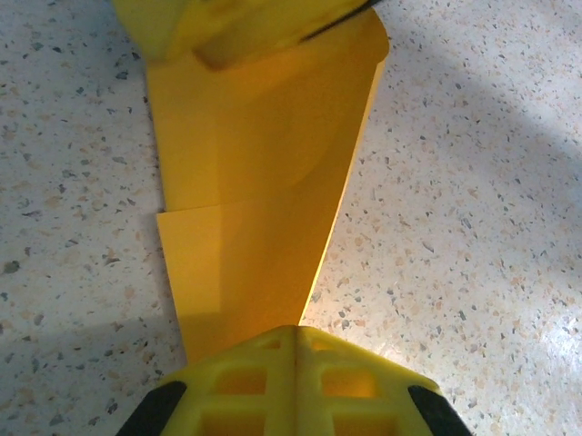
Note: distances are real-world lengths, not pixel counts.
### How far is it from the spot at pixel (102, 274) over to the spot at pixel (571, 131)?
256 mm.

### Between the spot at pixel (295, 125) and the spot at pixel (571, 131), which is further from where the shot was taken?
The spot at pixel (571, 131).

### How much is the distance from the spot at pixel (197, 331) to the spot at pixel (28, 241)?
54 mm.

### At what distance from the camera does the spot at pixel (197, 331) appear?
105 mm.

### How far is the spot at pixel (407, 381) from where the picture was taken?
64 mm.

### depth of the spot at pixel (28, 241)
99 mm.

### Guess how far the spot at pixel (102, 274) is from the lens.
102 mm.

